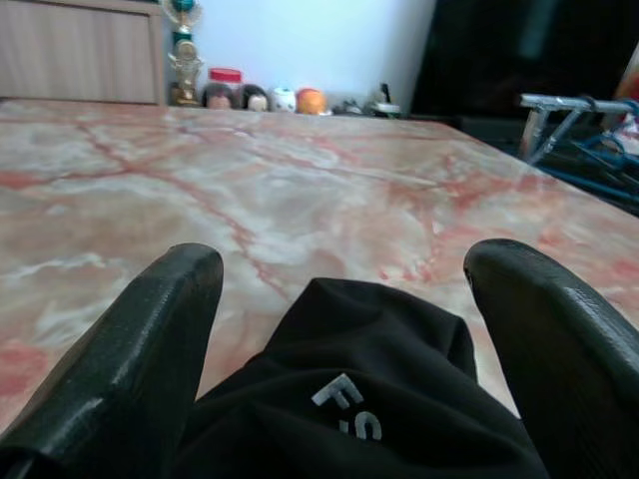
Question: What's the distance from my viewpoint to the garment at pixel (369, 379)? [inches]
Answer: Approximately 6.5 in.

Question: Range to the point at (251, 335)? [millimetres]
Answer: Approximately 259 mm.

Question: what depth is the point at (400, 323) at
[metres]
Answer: Approximately 0.219 m.

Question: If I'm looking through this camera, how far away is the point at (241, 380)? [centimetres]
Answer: Approximately 18.5 cm.

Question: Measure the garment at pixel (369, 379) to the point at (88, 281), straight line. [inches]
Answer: Approximately 8.7 in.

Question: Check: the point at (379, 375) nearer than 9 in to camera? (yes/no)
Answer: Yes.

